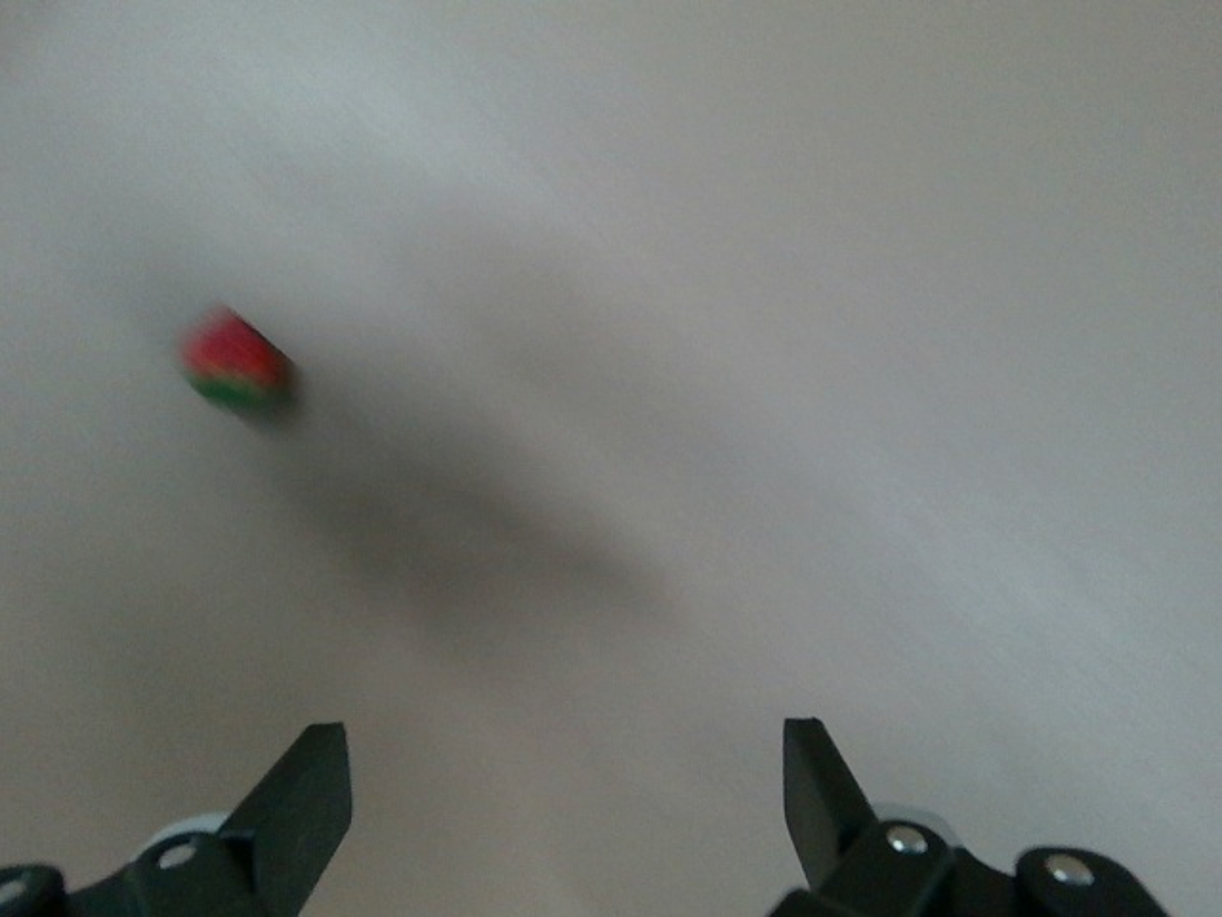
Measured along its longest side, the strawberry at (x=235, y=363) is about 2 in.
